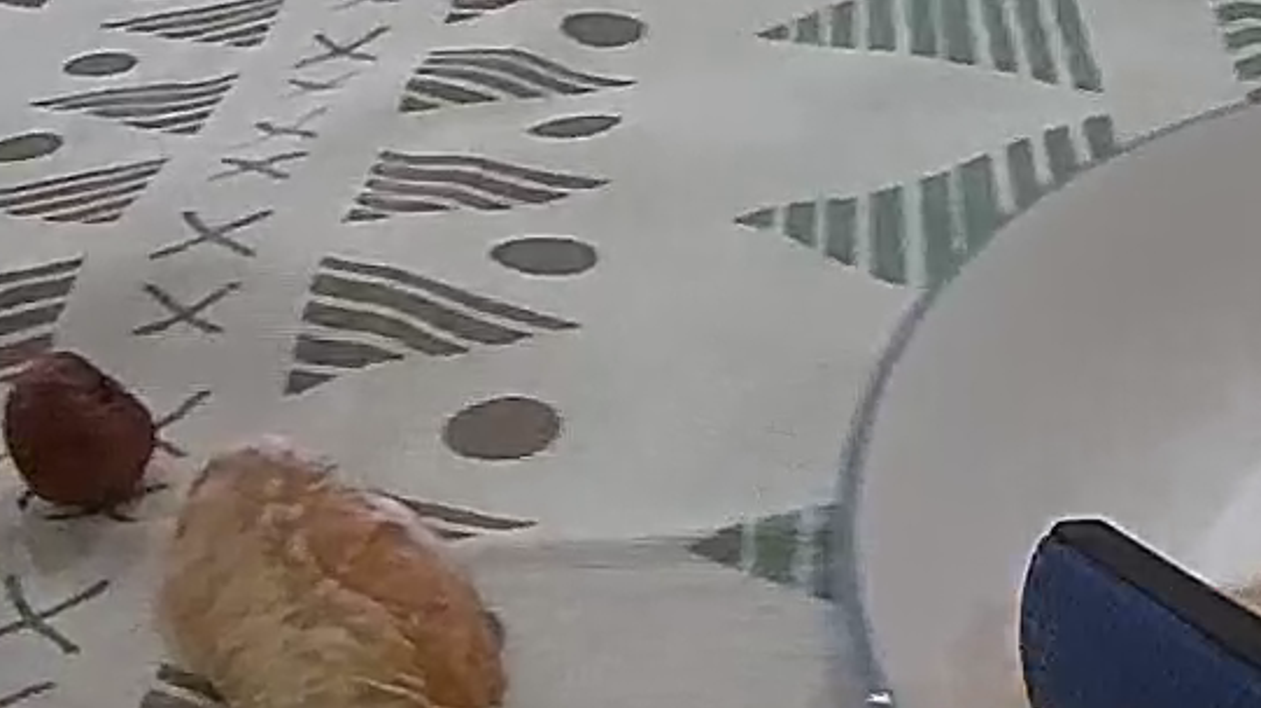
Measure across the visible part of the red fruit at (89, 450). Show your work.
True size ≈ 2.6 cm
Opposite edges: (16, 377), (133, 494)
Apparent size = sqrt((133 - 16)^2 + (494 - 377)^2) = 165 px
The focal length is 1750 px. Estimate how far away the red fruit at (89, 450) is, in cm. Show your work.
Distance from the camera = focal length * true size / apparent size = 1750 * 2.6 / 165 = 27.6 cm
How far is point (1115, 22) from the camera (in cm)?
36.1
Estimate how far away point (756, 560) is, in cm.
23.5
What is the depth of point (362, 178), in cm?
34.5
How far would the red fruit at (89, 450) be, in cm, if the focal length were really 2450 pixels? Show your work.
Distance from the camera = focal length * true size / apparent size = 2450 * 2.6 / 165 = 38.6 cm
